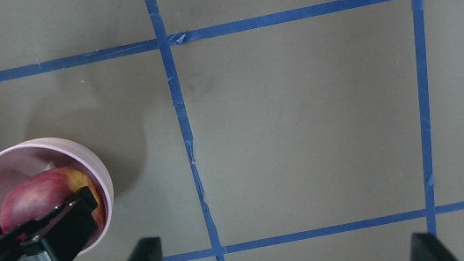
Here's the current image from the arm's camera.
Question: How far away is the bowl located at (23, 153) from the hand's fingertips?
Answer: 0.301 meters

Question: How far are the gripper fingertips from the apple located at (36, 203)?
Answer: 0.256 meters

